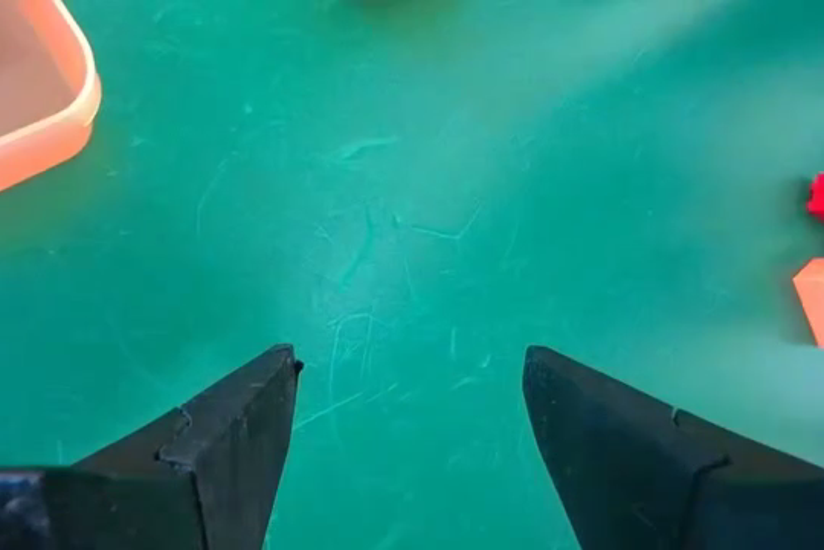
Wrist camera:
Can you tell me the distance from the gripper's fingers to the orange block at (823, 281)?
(A) 21.3 cm
(B) 43.7 cm
(C) 10.4 cm
B
